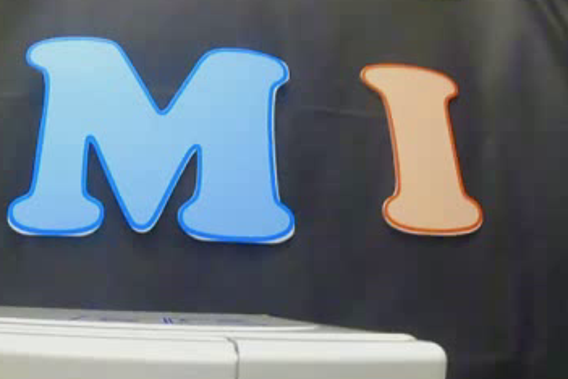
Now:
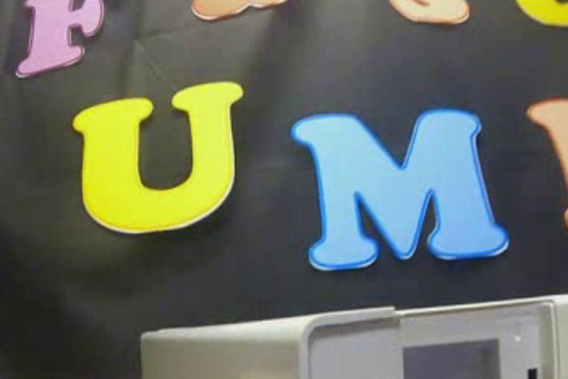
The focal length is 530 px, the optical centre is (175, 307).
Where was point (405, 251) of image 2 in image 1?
[143, 222]
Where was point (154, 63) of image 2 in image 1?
out of view
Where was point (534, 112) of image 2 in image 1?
[370, 75]
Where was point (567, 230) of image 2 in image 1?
[382, 225]
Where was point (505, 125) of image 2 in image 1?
[325, 83]
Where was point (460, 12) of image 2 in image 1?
out of view
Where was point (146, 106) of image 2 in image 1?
out of view
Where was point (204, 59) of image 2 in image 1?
out of view
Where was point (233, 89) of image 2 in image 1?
out of view
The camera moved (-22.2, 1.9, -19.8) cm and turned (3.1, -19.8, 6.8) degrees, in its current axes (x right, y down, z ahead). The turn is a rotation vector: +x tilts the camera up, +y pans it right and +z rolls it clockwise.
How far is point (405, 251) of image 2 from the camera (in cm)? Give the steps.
In image 1: (143, 222)
Lens distortion: too large to triangulate
Depth ≈ 77.1 cm
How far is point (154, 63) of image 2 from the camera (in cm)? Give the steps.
In image 1: out of view, so can't triangulate
Depth ≈ 97.0 cm
